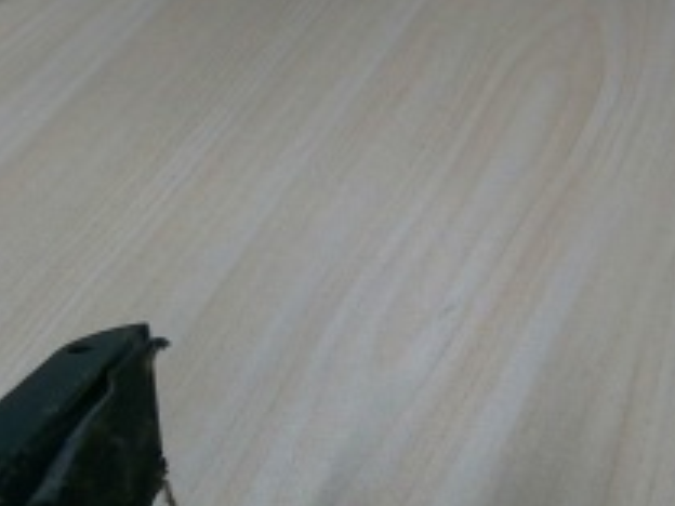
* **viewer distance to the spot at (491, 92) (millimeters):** 191
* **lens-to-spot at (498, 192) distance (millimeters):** 170
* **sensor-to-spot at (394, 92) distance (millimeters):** 196
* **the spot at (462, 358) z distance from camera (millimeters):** 144
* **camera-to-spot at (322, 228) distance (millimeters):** 171
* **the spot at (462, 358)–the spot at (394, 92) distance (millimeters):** 84
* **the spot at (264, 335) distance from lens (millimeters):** 155
